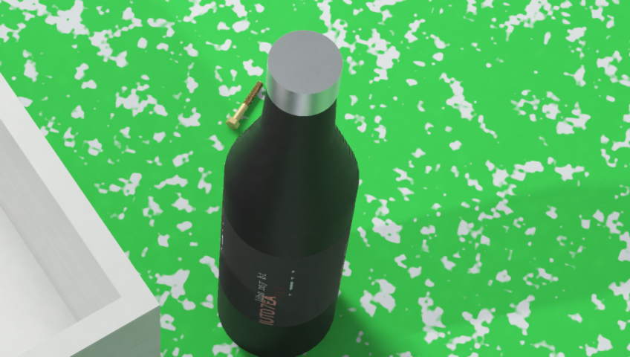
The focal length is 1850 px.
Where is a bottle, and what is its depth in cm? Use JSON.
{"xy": [287, 206], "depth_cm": 78.9}
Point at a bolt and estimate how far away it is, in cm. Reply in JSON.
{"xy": [244, 107], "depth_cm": 98.4}
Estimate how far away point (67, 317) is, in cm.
92.1
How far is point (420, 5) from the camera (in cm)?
102.9
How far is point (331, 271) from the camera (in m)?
0.854
